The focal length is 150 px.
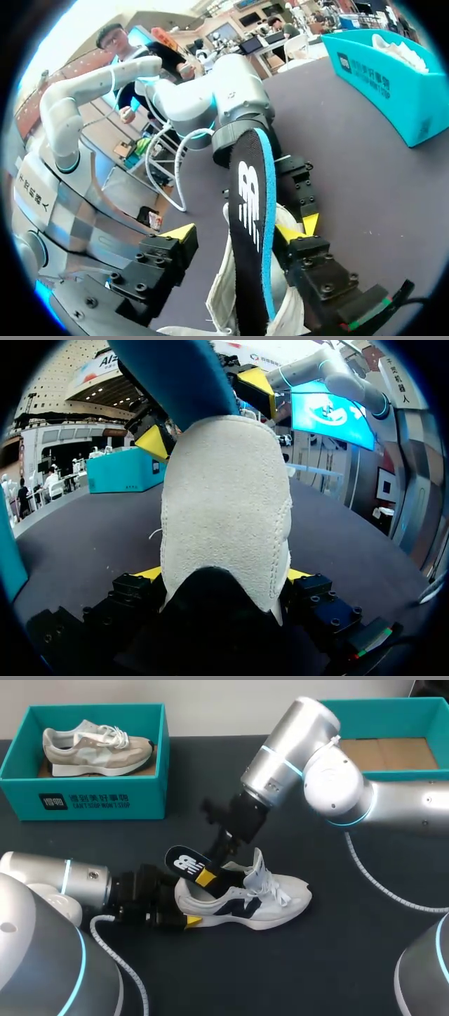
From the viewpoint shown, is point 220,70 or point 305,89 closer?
point 220,70

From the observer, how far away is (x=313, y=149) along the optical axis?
0.806ft

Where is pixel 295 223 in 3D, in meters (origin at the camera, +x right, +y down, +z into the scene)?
(0.067, 0.058, 0.148)

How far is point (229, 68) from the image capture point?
23.4 cm

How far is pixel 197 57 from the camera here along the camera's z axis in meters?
2.120

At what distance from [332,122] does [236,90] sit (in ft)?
0.677

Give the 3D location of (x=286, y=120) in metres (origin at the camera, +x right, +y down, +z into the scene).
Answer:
(0.129, -0.128, 0.337)

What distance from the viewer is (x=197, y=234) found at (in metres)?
0.297

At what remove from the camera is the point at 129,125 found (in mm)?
2091

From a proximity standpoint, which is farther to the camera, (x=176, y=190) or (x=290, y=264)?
(x=176, y=190)

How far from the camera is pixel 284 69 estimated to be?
133.6 centimetres

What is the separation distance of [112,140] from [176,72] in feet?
6.500

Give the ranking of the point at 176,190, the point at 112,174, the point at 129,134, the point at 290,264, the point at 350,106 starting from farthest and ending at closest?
the point at 129,134 → the point at 112,174 → the point at 176,190 → the point at 350,106 → the point at 290,264

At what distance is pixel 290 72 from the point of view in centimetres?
48.9

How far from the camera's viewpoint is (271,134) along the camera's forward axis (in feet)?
0.590

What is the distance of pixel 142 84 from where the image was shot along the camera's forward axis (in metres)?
0.412

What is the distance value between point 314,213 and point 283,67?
187.0cm

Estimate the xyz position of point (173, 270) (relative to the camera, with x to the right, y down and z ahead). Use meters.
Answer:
(-0.034, 0.055, 0.063)

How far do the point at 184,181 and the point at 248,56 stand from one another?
2.133m

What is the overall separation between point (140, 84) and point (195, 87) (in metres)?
0.372

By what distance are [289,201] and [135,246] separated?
0.686 metres

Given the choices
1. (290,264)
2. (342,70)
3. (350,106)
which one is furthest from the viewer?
(342,70)
